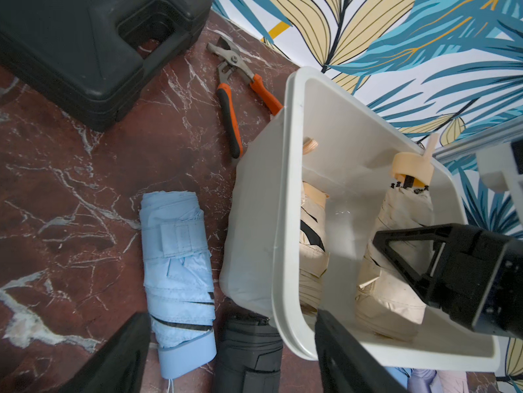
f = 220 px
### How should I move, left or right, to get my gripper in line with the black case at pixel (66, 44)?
The answer is left.

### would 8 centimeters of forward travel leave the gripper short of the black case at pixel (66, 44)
Yes

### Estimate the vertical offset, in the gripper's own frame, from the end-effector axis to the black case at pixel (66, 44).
The gripper should go 11.1 centimeters up.

